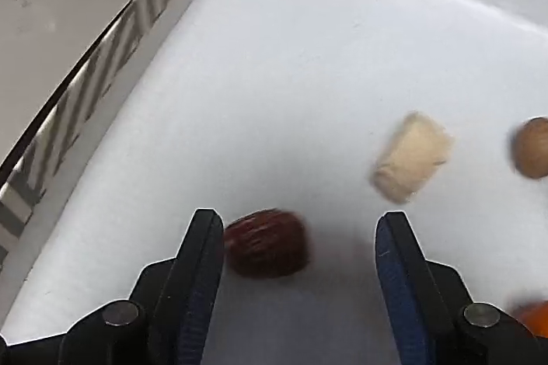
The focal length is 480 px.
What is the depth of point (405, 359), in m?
0.084
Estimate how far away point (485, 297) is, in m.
0.146
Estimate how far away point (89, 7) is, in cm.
126.6
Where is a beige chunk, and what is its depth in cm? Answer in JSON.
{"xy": [421, 146], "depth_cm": 14.9}
